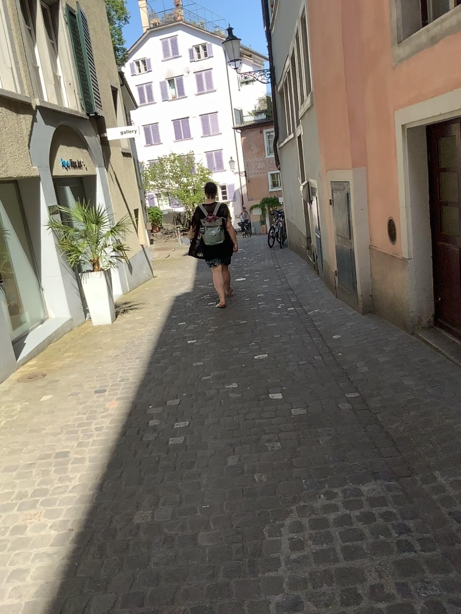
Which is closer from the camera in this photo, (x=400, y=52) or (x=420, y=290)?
(x=400, y=52)

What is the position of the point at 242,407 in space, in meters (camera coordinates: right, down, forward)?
(0.07, 0.68, 3.42)

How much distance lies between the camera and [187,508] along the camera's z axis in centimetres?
236

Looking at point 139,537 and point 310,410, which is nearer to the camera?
point 139,537

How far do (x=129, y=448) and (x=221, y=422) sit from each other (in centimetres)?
59

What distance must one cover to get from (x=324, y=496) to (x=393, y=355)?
193cm

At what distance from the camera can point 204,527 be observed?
2211 millimetres

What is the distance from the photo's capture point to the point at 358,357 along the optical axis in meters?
4.11

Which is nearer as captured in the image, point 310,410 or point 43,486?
point 43,486

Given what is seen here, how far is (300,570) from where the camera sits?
1.90 m

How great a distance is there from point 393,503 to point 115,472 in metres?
1.43

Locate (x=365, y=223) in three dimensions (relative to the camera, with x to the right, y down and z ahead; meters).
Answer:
(1.28, -0.79, 4.93)

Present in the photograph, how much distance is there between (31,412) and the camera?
3.78 m

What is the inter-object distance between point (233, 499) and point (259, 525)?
24cm

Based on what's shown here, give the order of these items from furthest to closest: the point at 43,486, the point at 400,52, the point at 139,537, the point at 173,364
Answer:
the point at 173,364 → the point at 400,52 → the point at 43,486 → the point at 139,537

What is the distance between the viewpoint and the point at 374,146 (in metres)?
4.39

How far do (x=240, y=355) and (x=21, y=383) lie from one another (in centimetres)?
195

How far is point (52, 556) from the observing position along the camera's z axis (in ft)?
7.00

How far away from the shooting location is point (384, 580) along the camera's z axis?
1.81m

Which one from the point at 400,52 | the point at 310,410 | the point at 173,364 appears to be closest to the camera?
the point at 310,410

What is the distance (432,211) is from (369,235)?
2.99ft

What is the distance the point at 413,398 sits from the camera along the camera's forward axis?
318 cm

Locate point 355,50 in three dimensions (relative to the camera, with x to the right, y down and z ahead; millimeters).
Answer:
(1119, -2304, 4629)
